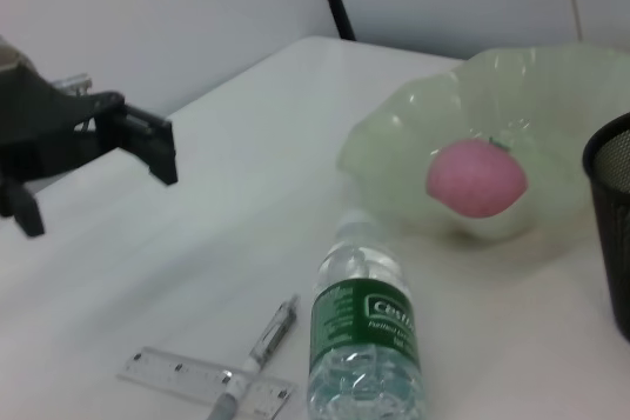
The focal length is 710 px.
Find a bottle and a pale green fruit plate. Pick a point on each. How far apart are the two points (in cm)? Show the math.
Bottle: pixel (367, 402), depth ≈ 34.1 cm
Pale green fruit plate: pixel (540, 102), depth ≈ 55.3 cm
Difference across the image ≈ 23.9 cm
Depth difference = 55.3 - 34.1 = 21.2 cm
Total distance = √(difference across the image² + depth difference²) = √(23.9² + 21.2²) = 31.9 cm
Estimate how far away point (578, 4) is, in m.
0.579
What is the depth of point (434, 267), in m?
0.477
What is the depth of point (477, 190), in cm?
45.1
